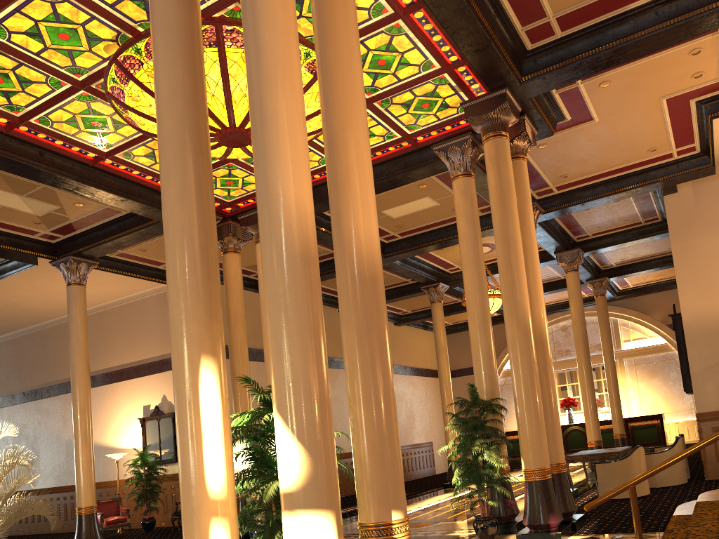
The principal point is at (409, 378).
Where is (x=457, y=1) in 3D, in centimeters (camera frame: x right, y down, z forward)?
(46, -390, 631)

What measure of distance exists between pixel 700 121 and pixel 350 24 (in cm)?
781

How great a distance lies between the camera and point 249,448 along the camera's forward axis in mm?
4369

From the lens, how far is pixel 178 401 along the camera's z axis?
13.0ft

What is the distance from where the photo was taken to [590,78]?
28.1 ft

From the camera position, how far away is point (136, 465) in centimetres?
1485

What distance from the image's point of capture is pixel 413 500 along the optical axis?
14.9 metres

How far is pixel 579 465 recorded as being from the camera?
66.2 feet

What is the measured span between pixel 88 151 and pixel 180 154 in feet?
19.8

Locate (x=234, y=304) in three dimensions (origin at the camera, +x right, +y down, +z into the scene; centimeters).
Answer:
(-324, -136, 1133)

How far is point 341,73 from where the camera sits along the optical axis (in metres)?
4.54

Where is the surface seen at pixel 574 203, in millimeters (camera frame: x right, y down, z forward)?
(3399, -3629, 12652)

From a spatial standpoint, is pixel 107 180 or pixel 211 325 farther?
pixel 107 180

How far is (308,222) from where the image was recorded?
12.3 feet

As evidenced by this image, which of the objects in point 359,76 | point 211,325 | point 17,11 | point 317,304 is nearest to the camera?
point 317,304

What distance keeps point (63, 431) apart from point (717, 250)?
17687 mm

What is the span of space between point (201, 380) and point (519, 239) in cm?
529

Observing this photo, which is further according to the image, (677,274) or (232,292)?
(677,274)

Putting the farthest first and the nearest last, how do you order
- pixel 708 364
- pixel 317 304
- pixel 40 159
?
1. pixel 708 364
2. pixel 40 159
3. pixel 317 304

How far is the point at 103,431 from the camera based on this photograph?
17062 mm

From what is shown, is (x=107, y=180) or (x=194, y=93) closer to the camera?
(x=194, y=93)

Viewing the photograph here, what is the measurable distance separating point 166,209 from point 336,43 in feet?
5.89

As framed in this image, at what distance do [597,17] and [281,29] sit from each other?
5075 mm
